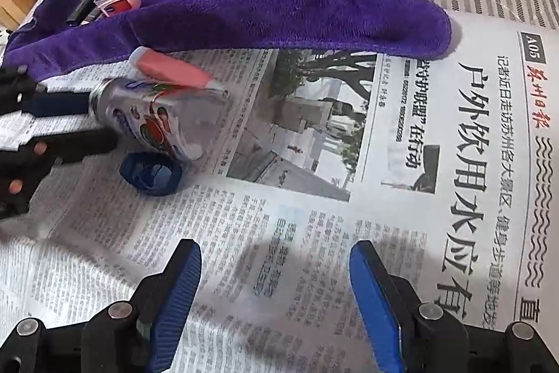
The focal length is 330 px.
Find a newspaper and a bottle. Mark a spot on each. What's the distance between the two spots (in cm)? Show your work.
Newspaper: pixel (454, 162), depth ≈ 12.8 cm
Bottle: pixel (172, 119), depth ≈ 14.3 cm
Difference across the image ≈ 12.6 cm
Depth difference = 14.3 − 12.8 = 1.5 cm
Total distance = √(difference across the image² + depth difference²) = √(12.6² + 1.5²) = 12.7 cm
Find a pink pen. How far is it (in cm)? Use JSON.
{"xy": [148, 63], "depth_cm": 19.1}
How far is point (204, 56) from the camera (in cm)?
19.7
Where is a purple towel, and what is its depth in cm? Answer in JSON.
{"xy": [347, 10], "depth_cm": 14.7}
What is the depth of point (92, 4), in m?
0.273
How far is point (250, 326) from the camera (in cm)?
11.3
